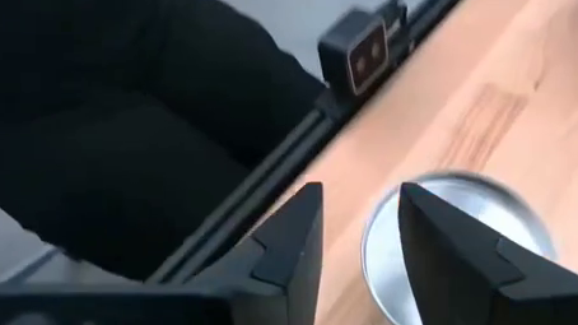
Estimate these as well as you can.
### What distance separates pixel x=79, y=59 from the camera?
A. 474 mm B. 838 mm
A

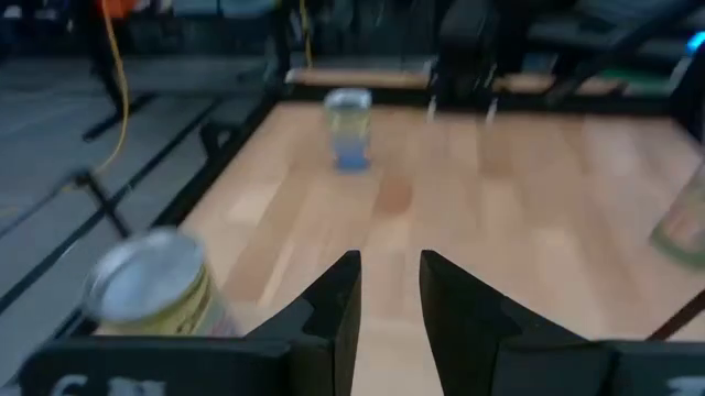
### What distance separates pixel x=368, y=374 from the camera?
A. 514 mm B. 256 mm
B

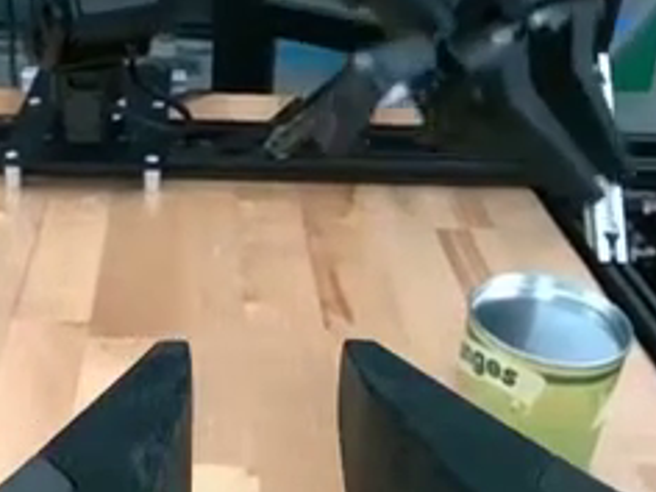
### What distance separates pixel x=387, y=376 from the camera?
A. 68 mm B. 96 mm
B

